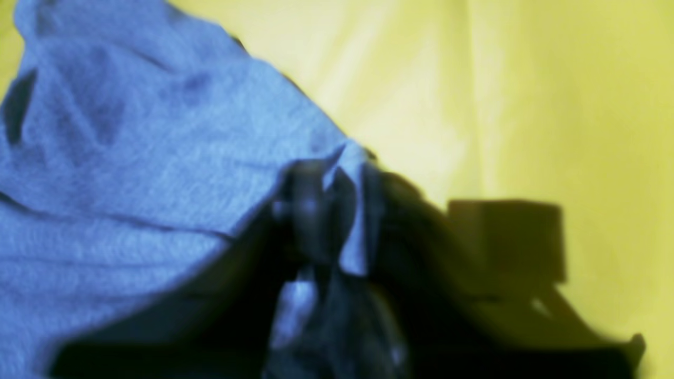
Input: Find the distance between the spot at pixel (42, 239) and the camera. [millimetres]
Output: 150 millimetres
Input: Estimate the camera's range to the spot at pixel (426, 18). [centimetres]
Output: 14.7 centimetres
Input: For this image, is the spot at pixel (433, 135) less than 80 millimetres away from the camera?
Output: no
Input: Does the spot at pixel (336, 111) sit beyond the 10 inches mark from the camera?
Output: no
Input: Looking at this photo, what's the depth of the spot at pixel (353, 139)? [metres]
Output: 0.144 metres
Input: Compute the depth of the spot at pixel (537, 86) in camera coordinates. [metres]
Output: 0.131 metres
